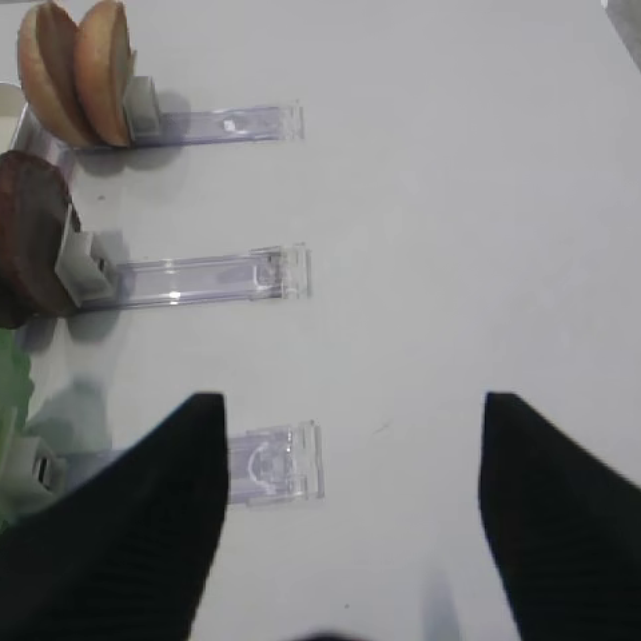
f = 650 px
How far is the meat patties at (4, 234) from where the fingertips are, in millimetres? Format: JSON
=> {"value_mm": 267}
